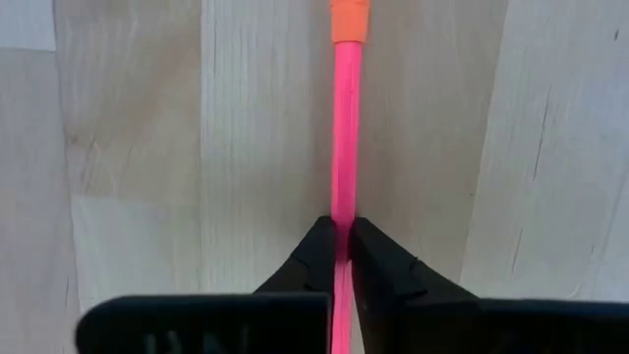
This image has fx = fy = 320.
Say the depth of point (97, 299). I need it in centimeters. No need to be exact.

around 11 centimeters

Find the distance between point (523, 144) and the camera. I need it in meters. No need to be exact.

around 0.09 meters

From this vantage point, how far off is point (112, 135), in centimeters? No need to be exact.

around 10 centimeters

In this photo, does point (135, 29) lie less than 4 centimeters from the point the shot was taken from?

no

